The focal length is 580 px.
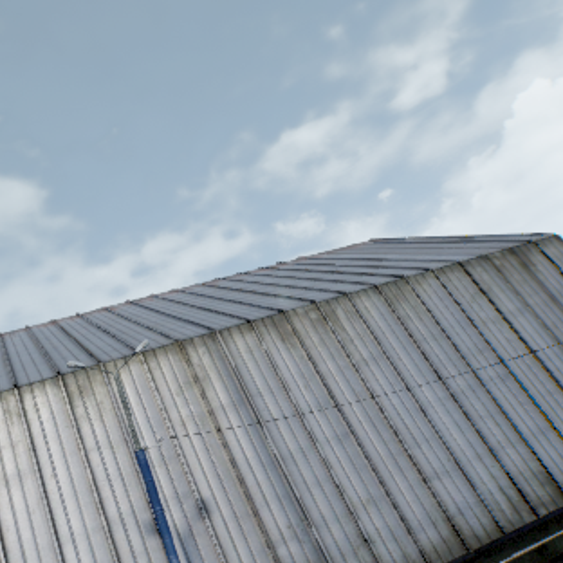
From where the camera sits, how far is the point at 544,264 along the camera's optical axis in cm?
2782

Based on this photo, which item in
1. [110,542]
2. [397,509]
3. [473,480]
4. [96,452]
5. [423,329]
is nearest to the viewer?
[110,542]

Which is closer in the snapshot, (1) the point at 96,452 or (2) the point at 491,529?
(1) the point at 96,452

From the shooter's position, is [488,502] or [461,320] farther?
[461,320]

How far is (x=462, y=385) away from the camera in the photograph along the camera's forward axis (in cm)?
2258

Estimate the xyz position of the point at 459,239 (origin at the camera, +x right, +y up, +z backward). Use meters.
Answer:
(9.25, 2.20, -33.47)

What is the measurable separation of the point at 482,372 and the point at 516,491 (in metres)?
4.40

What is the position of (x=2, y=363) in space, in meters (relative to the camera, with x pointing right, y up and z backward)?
(-11.13, -3.33, -21.43)

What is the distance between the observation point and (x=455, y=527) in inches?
748

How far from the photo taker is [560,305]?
26.5 meters

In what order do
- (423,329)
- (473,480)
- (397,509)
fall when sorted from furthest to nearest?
(423,329) → (473,480) → (397,509)

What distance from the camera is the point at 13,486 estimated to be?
623 inches

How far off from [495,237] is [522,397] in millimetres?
11098

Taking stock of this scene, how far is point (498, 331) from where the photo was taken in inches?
972

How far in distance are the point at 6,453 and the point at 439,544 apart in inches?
532

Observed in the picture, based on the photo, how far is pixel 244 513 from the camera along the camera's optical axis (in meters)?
17.4

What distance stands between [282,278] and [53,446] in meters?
16.2

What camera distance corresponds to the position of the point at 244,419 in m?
19.3

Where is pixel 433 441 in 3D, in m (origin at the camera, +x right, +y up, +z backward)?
(4.99, -5.50, -20.80)

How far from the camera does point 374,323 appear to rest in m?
23.2

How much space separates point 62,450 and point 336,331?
10899 millimetres

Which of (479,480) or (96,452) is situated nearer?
(96,452)

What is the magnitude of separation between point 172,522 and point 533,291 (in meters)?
18.1
